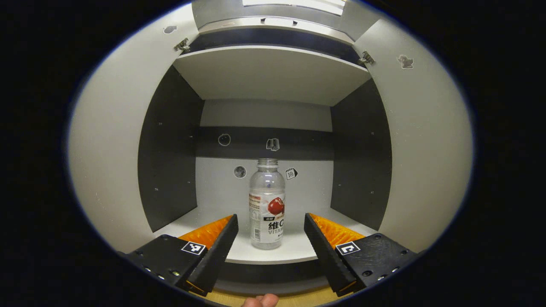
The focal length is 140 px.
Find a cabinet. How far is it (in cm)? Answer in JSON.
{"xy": [273, 72], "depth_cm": 26.7}
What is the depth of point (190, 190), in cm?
33.9
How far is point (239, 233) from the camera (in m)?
0.253
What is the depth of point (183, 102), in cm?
26.3
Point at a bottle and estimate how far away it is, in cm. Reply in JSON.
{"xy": [267, 204], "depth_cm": 18.7}
